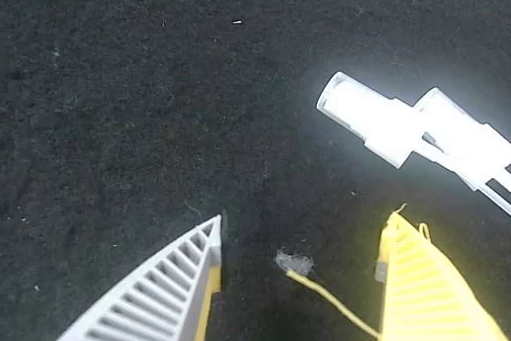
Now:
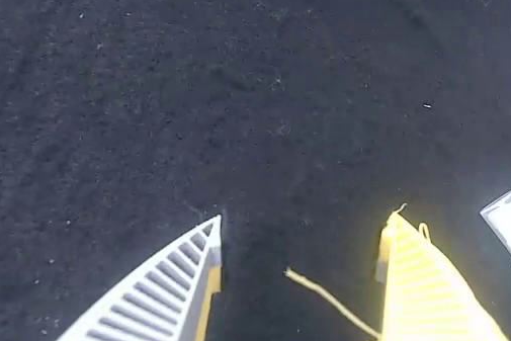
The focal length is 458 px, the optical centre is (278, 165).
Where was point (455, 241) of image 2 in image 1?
[300, 144]
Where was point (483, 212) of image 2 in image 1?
[321, 107]
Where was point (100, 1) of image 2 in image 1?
out of view
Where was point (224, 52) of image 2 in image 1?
out of view
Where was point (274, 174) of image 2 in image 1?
[84, 147]
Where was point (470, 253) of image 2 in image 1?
[318, 150]
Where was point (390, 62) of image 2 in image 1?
out of view
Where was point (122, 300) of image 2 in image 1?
on the gripper
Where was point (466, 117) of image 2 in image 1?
[284, 20]
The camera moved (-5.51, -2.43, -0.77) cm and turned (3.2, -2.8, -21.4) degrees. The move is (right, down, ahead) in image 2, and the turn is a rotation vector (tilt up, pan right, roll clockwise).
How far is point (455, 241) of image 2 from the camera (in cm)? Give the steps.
Same point in image 1: (300, 144)
Lens distortion: small
Without the rotation = (300, 144) rotated by (-3.2, 2.8, 21.4) degrees = (323, 183)
Shift in x = 323 - 455 = -132 px
Pixels from centre = 323 - 278 = 45 px
Depth = (focal length * move right - pixels from centre * move ahead) / shift = (458 * (-5.51) - 45 * (-0.77)) / (-132) = (-2523.58 - (-34.65)) / (-132) = -2488.93 / (-132) = 18.9 cm
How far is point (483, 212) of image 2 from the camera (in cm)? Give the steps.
Same point in image 1: (321, 107)
Lens distortion: small
Without the rotation = (321, 107) rotated by (-3.2, 2.8, 21.4) degrees = (357, 156)
Shift in x = 357 - 483 = -126 px
Pixels from centre = 357 - 278 = 79 px
Depth = (focal length * move right - pixels from centre * move ahead) / shift = (458 * (-5.51) - 79 * (-0.77)) / (-126) = (-2523.58 - (-60.83)) / (-126) = -2462.75 / (-126) = 19.5 cm
